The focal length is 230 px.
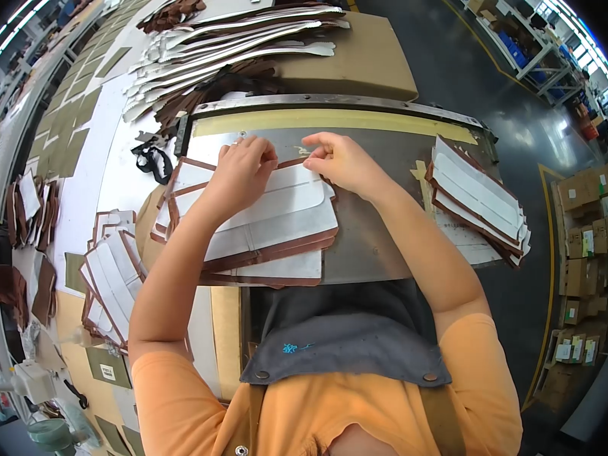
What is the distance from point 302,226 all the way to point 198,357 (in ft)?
1.19

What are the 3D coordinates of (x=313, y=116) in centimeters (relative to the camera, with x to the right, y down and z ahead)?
(1.7, -18.4, 35.4)

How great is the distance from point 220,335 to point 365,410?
339mm

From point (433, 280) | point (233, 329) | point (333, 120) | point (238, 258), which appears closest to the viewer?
point (433, 280)

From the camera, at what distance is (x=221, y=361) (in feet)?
1.31

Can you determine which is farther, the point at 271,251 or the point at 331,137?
the point at 271,251

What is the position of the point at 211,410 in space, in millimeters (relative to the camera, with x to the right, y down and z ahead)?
(-87, 176, 162)

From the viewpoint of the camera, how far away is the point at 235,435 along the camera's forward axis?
13.4 cm

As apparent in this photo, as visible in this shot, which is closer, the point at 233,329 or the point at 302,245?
the point at 302,245

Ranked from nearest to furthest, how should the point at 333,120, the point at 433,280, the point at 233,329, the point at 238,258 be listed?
the point at 433,280 → the point at 238,258 → the point at 333,120 → the point at 233,329

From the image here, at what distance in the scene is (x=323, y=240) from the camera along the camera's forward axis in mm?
311

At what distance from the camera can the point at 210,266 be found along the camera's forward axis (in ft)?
1.02

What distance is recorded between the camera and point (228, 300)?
1.373 feet

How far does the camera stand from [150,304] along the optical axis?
0.22 metres

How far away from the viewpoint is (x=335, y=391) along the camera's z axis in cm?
18.6

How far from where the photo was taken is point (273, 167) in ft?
0.99

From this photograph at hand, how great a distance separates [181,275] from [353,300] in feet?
1.27

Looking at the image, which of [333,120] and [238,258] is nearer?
[238,258]

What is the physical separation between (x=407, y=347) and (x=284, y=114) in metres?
0.38

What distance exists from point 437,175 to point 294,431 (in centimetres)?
36.8

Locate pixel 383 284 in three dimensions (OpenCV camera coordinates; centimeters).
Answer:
(17.0, 11.9, 47.1)

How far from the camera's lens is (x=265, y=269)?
310mm

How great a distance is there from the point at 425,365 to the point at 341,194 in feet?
0.82
